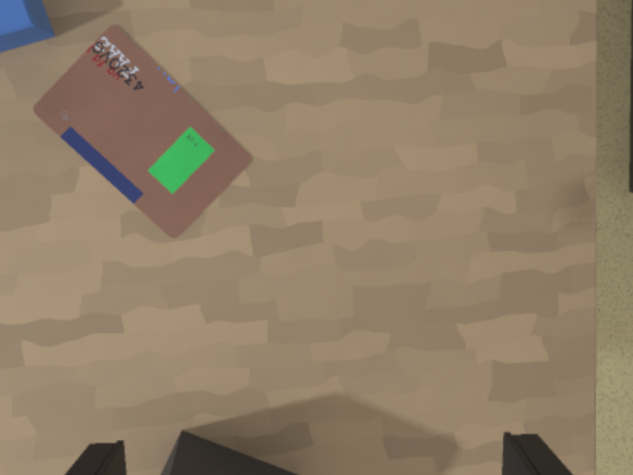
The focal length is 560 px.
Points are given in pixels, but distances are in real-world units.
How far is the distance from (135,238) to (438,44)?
0.17m

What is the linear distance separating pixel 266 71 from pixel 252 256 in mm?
87

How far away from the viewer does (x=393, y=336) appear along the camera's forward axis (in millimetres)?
287

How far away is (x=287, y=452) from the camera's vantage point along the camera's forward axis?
29.0 cm

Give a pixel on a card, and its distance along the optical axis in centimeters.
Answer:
[142,131], 25.7 centimeters

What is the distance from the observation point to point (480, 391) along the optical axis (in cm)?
29.6

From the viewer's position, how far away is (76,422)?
10.88 inches

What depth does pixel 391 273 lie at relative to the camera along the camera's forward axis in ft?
0.92

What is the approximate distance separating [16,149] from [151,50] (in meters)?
0.08

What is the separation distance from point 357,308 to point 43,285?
15.0 cm

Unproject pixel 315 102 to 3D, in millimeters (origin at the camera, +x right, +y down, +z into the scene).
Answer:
(0, -64, 264)

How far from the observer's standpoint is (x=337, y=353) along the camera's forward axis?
28.5 cm

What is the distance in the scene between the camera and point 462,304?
288 millimetres

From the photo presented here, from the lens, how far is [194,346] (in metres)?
0.28

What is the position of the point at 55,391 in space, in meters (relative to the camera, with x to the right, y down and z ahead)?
(-0.125, 0.074, 0.273)
